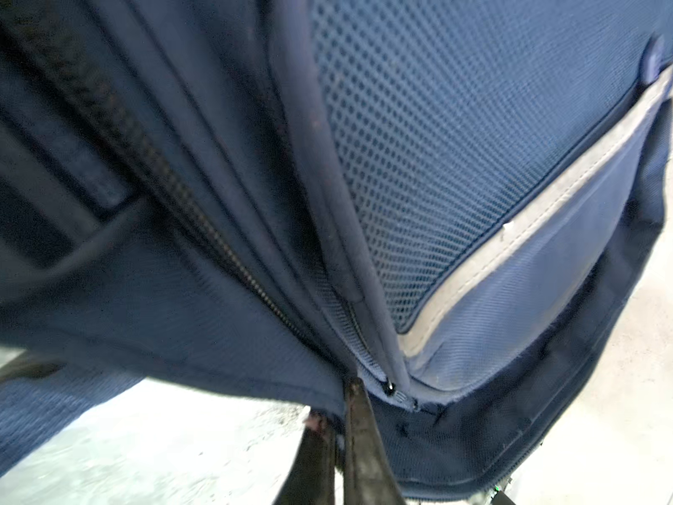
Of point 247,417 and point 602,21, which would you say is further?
point 247,417

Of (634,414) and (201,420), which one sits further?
(634,414)

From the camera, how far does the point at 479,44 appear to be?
59 mm

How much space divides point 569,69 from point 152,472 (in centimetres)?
20.0

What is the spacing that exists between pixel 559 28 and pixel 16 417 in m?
0.178

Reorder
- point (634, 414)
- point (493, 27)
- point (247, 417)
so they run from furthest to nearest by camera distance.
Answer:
point (634, 414) → point (247, 417) → point (493, 27)

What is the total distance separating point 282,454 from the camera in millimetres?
156

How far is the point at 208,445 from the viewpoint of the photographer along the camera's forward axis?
0.129 m

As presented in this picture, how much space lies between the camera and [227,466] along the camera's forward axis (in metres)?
0.138

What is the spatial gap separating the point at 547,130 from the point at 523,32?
0.033m

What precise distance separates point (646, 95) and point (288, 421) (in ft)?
0.728

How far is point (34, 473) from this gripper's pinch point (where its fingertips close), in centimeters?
10.1

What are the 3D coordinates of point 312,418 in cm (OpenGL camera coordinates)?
(-0.7, -4.4, -8.2)

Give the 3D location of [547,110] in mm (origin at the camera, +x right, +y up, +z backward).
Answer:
(63, 40, -82)

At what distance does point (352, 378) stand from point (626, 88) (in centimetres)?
15.4

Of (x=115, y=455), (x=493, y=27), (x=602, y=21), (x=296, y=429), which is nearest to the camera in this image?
(x=493, y=27)

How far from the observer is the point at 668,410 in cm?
49.0

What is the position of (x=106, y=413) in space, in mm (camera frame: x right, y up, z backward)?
(-81, -53, -103)

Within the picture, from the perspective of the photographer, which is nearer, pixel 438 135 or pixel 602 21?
pixel 438 135

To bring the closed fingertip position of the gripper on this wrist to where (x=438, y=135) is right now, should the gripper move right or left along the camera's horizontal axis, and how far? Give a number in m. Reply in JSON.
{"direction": "right", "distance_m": 0.022}

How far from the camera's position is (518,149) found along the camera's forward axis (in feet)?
0.266

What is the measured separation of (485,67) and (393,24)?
0.087 feet

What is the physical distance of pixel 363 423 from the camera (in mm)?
78

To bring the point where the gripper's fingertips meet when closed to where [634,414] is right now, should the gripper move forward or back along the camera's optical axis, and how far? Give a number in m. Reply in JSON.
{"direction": "forward", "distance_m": 0.427}

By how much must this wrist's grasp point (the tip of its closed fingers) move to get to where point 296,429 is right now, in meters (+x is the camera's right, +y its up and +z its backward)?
(-0.023, -0.042, -0.062)

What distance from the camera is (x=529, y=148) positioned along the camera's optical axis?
3.32 inches

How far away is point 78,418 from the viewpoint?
0.319 feet
